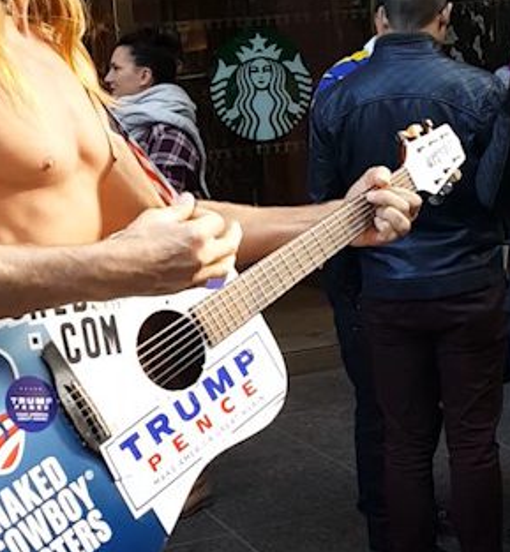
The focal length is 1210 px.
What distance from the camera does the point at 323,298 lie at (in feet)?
23.3

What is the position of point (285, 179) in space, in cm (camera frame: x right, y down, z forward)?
(18, -57, 712)

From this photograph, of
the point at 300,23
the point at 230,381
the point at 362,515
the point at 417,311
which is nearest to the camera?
the point at 230,381

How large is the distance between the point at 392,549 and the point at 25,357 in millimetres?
2707

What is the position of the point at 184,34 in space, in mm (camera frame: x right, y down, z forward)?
(-399, -1370, 6794)

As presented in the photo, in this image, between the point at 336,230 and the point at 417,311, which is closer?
the point at 336,230

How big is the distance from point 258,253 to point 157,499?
2.04 ft

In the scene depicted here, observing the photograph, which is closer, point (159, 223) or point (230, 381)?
point (159, 223)

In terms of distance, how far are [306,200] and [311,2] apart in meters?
1.16

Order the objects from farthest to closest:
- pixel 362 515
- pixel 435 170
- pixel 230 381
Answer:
pixel 362 515
pixel 435 170
pixel 230 381

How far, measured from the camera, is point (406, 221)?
7.84ft

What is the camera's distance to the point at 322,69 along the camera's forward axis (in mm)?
7096

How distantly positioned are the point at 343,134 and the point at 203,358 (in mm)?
1859

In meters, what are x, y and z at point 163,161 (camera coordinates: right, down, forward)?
(-0.34, -0.42, 4.43)

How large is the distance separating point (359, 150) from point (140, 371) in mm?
1960

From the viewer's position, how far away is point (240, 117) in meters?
7.00

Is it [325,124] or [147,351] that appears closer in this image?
[147,351]

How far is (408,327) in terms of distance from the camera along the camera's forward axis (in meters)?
3.63

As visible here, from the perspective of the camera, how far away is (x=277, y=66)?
700 centimetres

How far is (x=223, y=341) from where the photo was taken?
2089 mm

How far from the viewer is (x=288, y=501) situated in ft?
15.9

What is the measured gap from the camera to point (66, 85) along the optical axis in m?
2.02

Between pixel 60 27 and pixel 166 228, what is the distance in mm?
624
